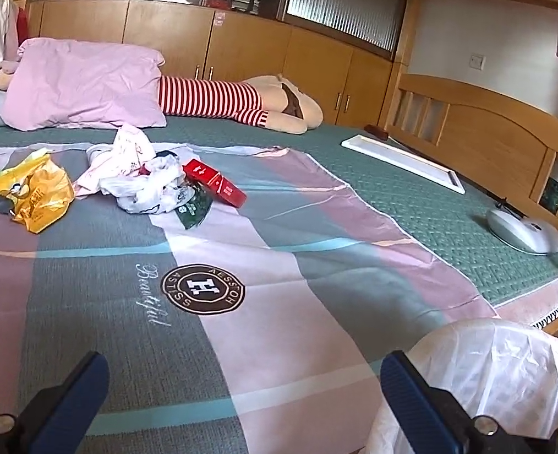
point [1, 32] or point [9, 394] in front: point [9, 394]
larger camera distance point [494, 90] or point [300, 53]: point [300, 53]
depth reading for point [121, 363]: 0.218 m
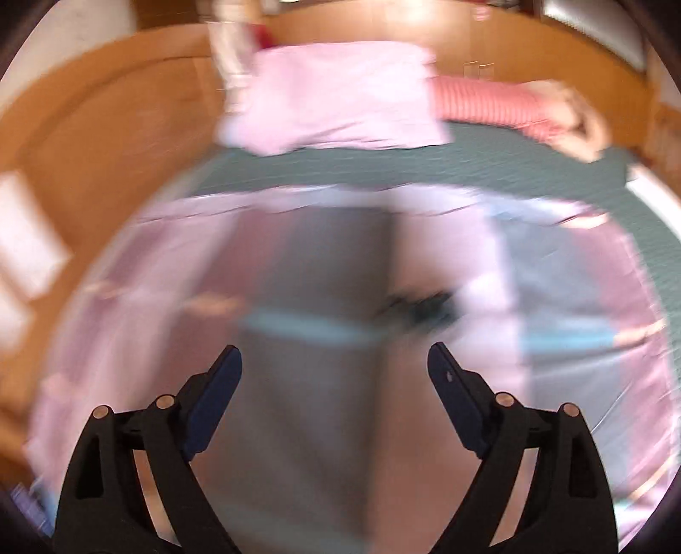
point [488, 132] or point [475, 168] in front: point [475, 168]
larger camera distance point [157, 274] or point [341, 54]: point [341, 54]
depth reading for point [201, 334]: 0.270 m
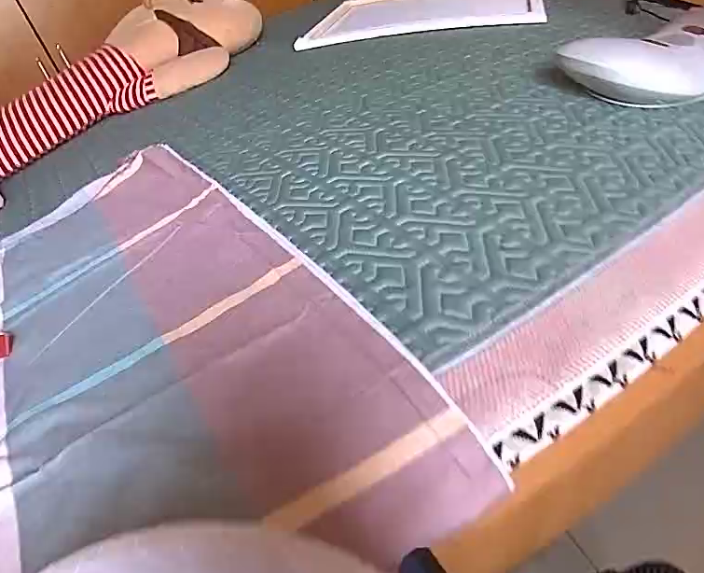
point [393, 375] or point [83, 327] in front: point [393, 375]
larger camera distance point [60, 68] or point [470, 199]: point [60, 68]
depth reading for point [23, 41]: 1.267 m
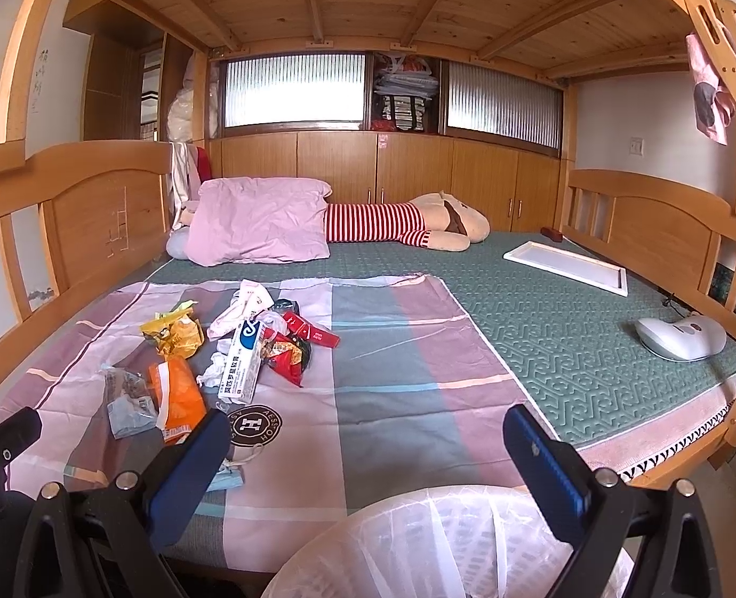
point [303, 420] or point [110, 160] in front: point [303, 420]
larger camera distance point [478, 144] or point [621, 453]: point [478, 144]
depth reading for point [414, 549]: 0.230 m
